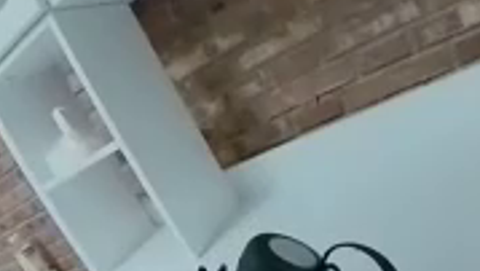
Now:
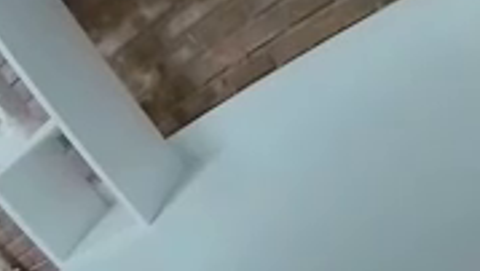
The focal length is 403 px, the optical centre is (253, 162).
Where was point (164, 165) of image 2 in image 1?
[219, 197]
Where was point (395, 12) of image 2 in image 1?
[475, 76]
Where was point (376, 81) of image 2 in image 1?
[449, 148]
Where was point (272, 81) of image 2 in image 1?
[339, 130]
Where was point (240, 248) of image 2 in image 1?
out of view
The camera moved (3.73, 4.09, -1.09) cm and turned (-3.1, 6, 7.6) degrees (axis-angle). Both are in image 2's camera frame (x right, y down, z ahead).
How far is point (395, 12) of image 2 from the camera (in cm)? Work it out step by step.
In image 1: (475, 76)
Lens distortion: too large to triangulate
Depth by eye ≈ 70.0 cm
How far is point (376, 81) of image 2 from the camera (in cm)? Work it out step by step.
In image 1: (449, 148)
Lens distortion: too large to triangulate
Depth by eye ≈ 64.4 cm
